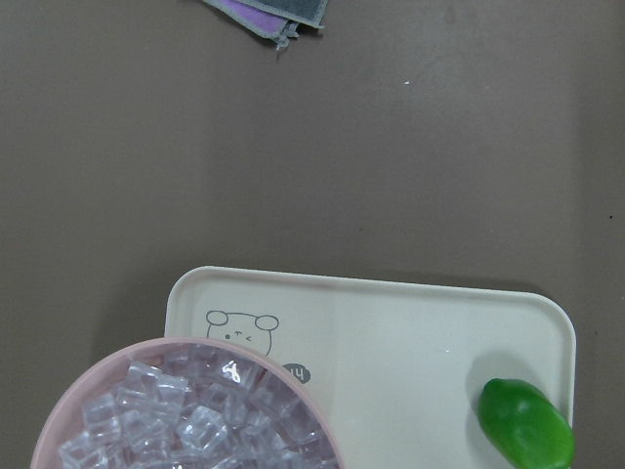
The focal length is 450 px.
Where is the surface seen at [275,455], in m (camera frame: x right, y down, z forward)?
(-0.024, 0.144, 0.292)

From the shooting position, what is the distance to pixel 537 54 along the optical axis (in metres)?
0.348

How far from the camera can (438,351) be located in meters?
0.343

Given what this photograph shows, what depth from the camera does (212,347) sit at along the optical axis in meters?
0.279

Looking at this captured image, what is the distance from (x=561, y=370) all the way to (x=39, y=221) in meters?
0.440

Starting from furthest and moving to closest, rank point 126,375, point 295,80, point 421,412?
point 295,80
point 421,412
point 126,375

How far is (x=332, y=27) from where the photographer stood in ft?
1.217

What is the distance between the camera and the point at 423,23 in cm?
36.1

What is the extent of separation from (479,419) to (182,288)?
242 millimetres

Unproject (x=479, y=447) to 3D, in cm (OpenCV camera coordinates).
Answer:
(12.3, 15.9, 33.5)

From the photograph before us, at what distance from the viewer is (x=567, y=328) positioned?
1.071 feet

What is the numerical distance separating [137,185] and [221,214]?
0.079m

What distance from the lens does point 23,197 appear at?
1.306ft

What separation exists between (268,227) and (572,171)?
0.780 feet

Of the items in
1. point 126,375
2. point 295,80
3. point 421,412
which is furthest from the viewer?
point 295,80

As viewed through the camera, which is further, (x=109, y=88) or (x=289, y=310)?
(x=109, y=88)

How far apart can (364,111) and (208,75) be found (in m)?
0.136

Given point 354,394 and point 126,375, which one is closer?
point 126,375

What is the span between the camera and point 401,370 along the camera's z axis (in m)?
0.346

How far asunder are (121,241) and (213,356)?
0.156 meters

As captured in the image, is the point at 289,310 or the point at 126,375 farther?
the point at 289,310

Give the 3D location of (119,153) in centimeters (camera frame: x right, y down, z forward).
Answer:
(-16.7, -6.8, 38.9)

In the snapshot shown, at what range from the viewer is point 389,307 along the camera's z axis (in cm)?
35.0
